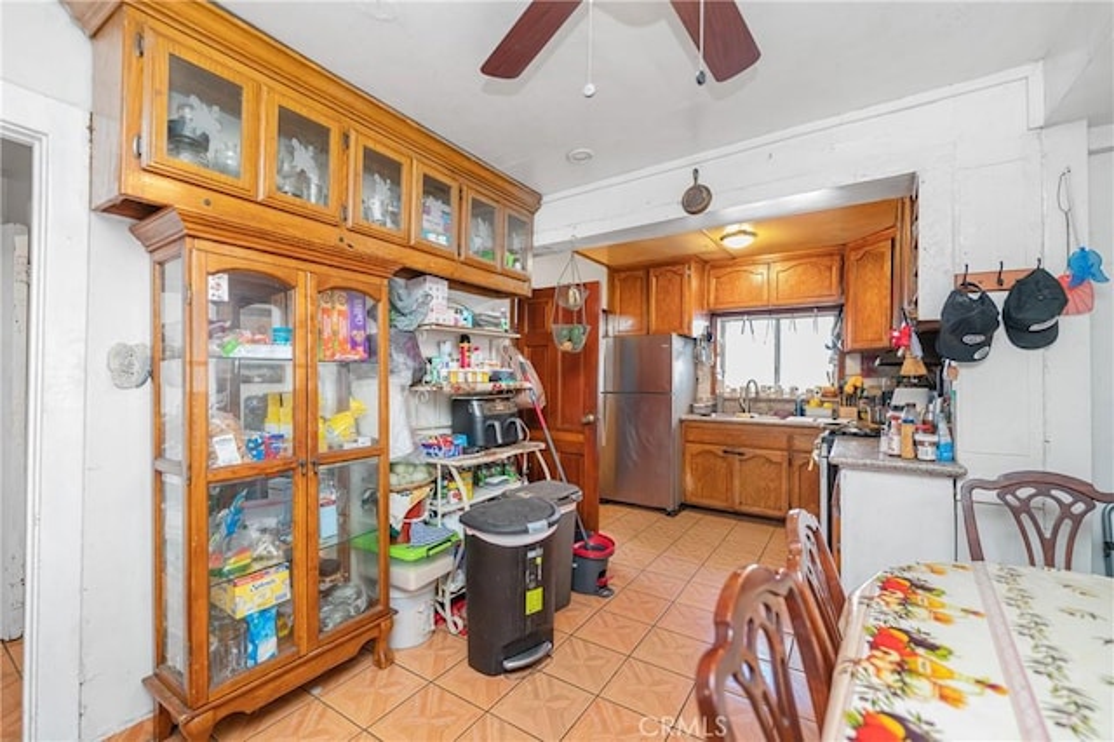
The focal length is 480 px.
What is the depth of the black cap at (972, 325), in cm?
182.7
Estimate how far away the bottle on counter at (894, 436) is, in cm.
224.7
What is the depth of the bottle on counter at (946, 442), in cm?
203.0
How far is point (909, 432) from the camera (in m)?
2.13
